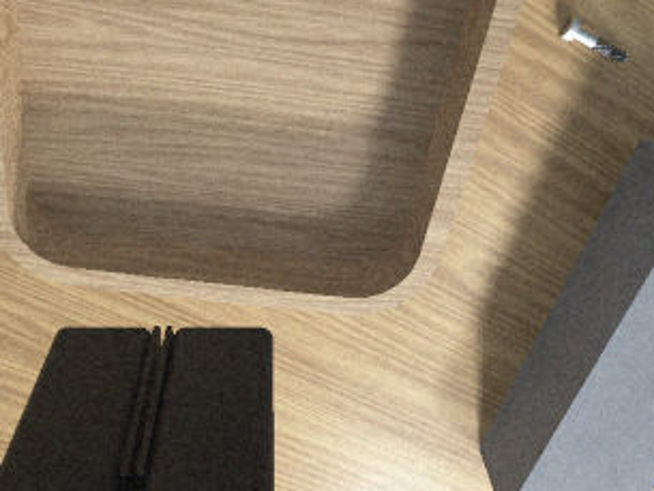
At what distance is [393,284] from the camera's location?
0.263 meters

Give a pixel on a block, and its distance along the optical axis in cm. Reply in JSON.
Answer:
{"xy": [652, 331], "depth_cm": 26.3}

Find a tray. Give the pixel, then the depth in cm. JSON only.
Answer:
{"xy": [232, 35], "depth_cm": 23.6}

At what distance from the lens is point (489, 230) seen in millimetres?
286

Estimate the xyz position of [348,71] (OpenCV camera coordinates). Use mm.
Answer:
(6, -58, 246)

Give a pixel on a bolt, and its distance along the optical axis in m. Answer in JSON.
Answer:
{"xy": [588, 39], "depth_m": 0.246}

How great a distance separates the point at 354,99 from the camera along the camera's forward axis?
0.251 meters

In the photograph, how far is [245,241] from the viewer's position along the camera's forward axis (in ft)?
0.903

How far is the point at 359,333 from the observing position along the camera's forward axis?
0.307 meters

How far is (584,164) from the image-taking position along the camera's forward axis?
275 mm

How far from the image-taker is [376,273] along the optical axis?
274 mm

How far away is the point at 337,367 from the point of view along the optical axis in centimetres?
31.5
